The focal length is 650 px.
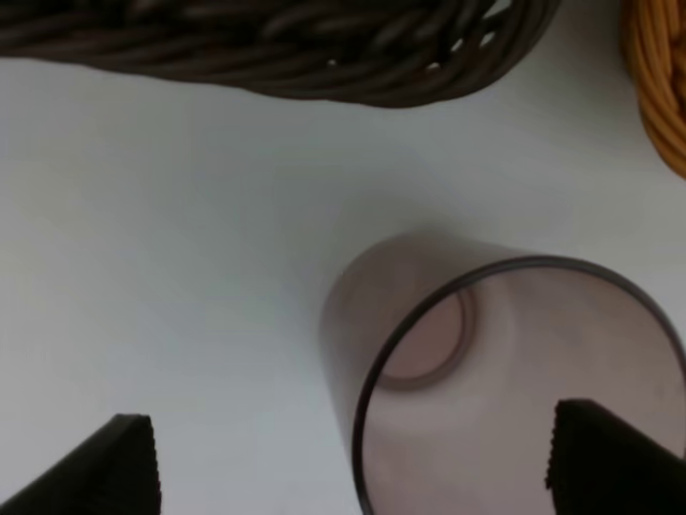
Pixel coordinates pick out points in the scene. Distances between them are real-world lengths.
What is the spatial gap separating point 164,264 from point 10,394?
0.201 feet

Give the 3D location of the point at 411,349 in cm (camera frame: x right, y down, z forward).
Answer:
(2.1, 2.9, 21.9)

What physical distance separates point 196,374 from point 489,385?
98mm

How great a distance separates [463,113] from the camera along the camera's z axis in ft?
0.686

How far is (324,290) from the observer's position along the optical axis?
0.211 metres

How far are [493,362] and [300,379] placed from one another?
0.066 metres

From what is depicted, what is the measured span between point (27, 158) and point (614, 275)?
191 mm

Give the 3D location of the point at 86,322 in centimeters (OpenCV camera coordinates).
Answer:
(-8.1, 1.8, 20.1)

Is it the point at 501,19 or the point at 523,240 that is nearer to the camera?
the point at 501,19

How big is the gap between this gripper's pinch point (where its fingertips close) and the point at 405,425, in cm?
10.0

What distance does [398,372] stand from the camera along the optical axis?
219mm

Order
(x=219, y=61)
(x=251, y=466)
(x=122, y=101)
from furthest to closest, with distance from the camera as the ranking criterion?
1. (x=251, y=466)
2. (x=122, y=101)
3. (x=219, y=61)

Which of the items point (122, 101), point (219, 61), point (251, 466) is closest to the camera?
point (219, 61)

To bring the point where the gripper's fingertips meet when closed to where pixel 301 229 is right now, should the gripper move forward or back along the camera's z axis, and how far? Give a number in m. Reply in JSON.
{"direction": "forward", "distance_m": 0.083}

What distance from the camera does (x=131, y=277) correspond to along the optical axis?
0.661 feet

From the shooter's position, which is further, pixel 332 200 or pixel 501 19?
pixel 332 200

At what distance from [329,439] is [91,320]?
0.085 metres

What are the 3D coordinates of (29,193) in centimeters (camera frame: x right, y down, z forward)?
(-9.4, -2.0, 19.4)

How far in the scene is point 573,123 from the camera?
21.5 centimetres

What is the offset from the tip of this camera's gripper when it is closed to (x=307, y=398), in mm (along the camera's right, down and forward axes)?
(-17, 15, 91)

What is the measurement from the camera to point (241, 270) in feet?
0.677

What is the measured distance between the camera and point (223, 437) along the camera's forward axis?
21.3 cm

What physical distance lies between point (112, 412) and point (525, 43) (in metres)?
0.165

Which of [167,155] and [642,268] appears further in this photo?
[642,268]

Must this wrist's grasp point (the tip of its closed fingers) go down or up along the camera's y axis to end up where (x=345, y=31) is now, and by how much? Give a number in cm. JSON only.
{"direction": "up", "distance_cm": 6.6}

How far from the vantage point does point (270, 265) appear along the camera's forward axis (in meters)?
0.207

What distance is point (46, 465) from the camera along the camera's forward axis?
0.677 feet
